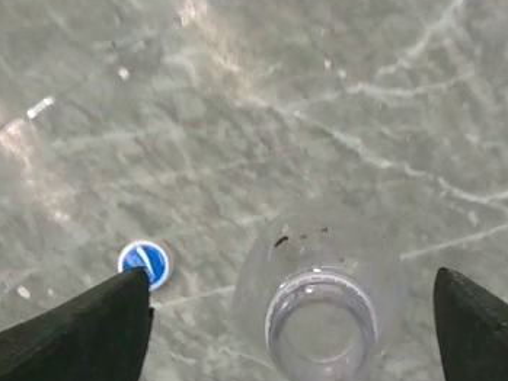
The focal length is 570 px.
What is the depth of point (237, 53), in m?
0.342
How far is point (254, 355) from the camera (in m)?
0.352
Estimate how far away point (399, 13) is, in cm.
35.0
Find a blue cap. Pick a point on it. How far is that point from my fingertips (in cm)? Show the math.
Where the fingertips would meet: pixel (290, 283), depth: about 14.9 cm
Blue cap: pixel (146, 255), depth: about 32.8 cm
Forward = object depth - fingertip depth = 32.8 - 14.9 = 17.9 cm
Right of the fingertips: about -8.9 cm
Down from the fingertips: about 0.6 cm
Total distance = sqrt(forward^2 + right^2 + down^2) = sqrt(17.9^2 + (-8.9)^2 + 0.6^2) = 20.0 cm
